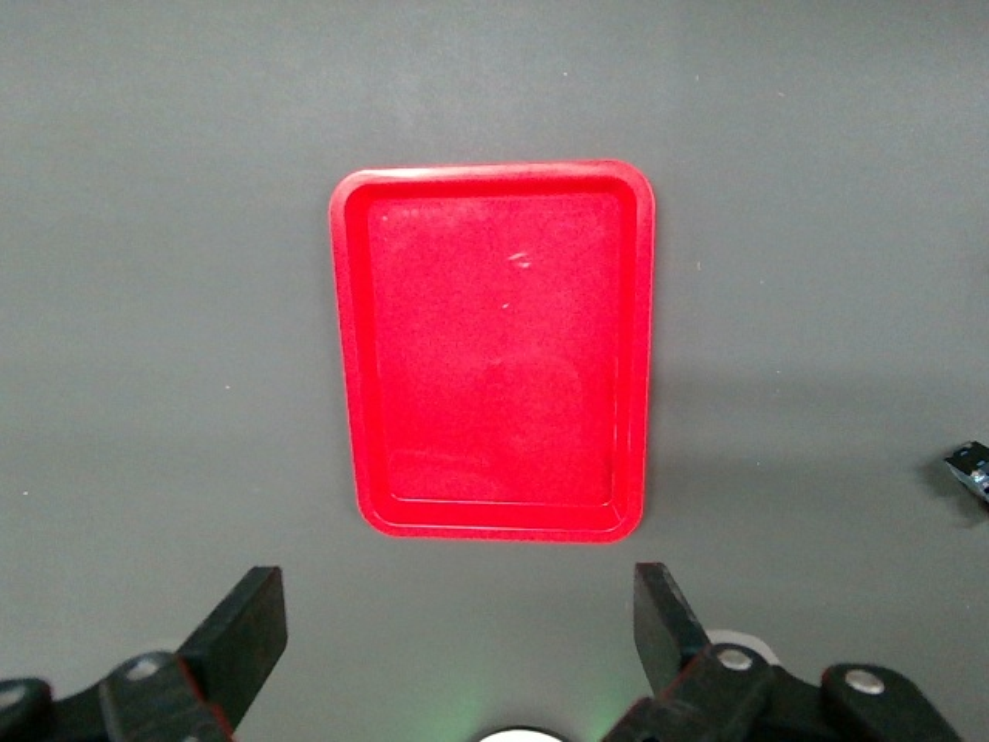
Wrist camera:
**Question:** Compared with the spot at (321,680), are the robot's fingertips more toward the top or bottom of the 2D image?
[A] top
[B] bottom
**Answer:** A

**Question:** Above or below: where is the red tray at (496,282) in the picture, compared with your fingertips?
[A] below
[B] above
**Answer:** B

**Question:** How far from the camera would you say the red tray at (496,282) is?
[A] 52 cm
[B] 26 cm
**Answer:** A

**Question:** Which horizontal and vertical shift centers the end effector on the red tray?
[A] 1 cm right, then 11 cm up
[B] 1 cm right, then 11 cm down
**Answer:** A

